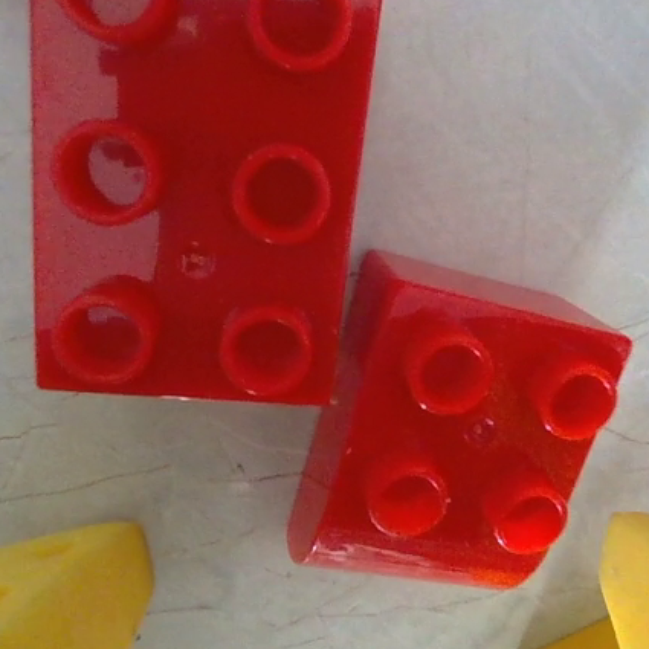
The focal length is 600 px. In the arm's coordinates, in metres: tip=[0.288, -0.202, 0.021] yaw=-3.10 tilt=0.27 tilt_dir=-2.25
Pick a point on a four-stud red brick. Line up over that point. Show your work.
Four-stud red brick: pixel (460, 423)
Spot straight below the gripper: (366, 528)
Gap right in the image ≈ 0.007 m
Gap up in the image ≈ 0.028 m
Image right, in the arm's axes = (cos(yaw), sin(yaw)) = (cos(-3.10), sin(-3.10)) = (-0.999, -0.042)
Image up, in the arm's axes = (-sin(yaw), cos(yaw)) = (0.042, -0.999)
Move = gap right · image right + gap up · image up = 0.007 · (-0.999, -0.042) + 0.028 · (0.042, -0.999) = (-0.006, -0.028) m
New position = tip + move = (0.288, -0.202) + (-0.006, -0.028) = (0.282, -0.230) m
Length of the move = √((-0.006)² + (-0.028)²) = 0.029 m
Lined up to begin with (within 0.02 m)? 0.029 ≥ 0.02, so no
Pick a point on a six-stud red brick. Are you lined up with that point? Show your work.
Six-stud red brick: pixel (193, 179)
Spot straight below the gripper: (366, 528)
Gap right in the image ≈ -0.021 m
Gap up in the image ≈ 0.056 m
Image right, in the arm's axes = (cos(yaw), sin(yaw)) = (cos(-3.10), sin(-3.10)) = (-0.999, -0.042)
Image up, in the arm's axes = (-sin(yaw), cos(yaw)) = (0.042, -0.999)
Move = gap right · image right + gap up · image up = -0.021 · (-0.999, -0.042) + 0.056 · (0.042, -0.999) = (0.023, -0.055) m
New position = tip + move = (0.288, -0.202) + (0.023, -0.055) = (0.311, -0.257) m
Length of the move = √(0.023² + (-0.055)²) = 0.060 m
Lined up (within 0.02 m)? 0.060 ≥ 0.02, so no
